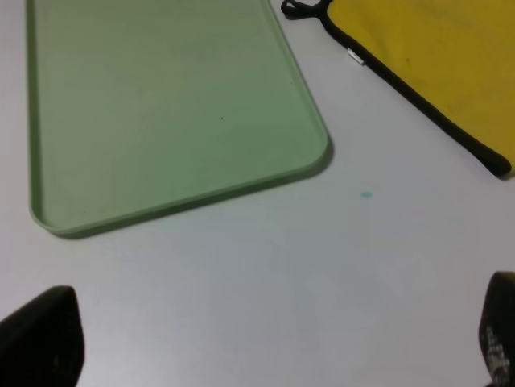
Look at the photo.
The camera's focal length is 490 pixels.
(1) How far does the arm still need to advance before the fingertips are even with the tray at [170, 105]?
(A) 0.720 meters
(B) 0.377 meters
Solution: (B) 0.377 meters
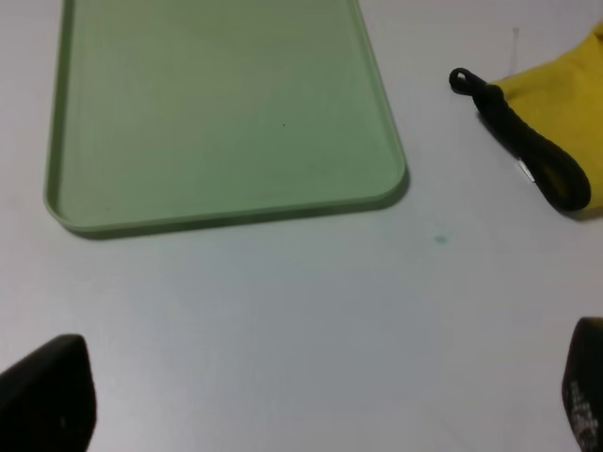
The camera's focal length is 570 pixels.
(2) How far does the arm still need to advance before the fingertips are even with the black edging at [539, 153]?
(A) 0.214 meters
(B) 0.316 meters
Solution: (B) 0.316 meters
